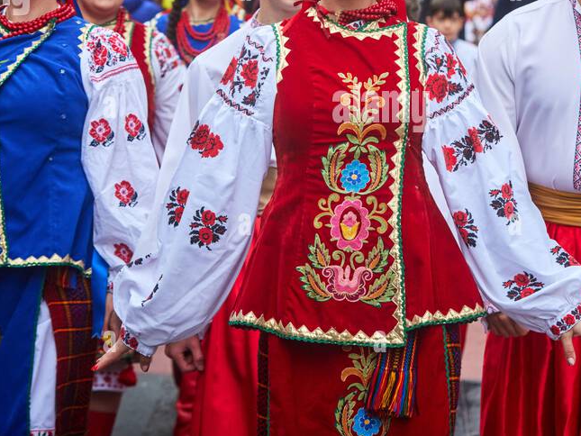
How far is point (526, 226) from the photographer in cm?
400

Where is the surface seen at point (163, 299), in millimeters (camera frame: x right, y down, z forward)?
(-337, 216, 3991)

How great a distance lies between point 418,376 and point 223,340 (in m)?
1.27

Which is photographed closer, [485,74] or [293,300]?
[293,300]

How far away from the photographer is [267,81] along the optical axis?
3.98 m

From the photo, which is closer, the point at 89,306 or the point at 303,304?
the point at 303,304

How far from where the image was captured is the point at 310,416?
3930mm

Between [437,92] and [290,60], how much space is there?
1.33 ft

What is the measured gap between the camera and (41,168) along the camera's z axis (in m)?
4.64

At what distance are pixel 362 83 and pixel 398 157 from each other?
0.22 metres

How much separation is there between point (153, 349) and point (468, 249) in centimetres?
91

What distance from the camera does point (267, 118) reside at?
13.1 ft

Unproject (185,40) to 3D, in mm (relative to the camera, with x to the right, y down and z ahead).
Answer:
(-513, -862, 7236)

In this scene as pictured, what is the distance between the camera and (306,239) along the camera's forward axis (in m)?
3.88

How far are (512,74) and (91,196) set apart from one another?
4.56 feet

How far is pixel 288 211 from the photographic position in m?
3.93

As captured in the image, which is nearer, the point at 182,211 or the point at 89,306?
the point at 182,211

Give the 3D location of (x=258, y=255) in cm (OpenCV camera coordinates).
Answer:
(-8, 10, 399)

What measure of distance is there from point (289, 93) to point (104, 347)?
1.21 metres

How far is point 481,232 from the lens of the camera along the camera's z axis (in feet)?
13.1

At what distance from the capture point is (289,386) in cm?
396
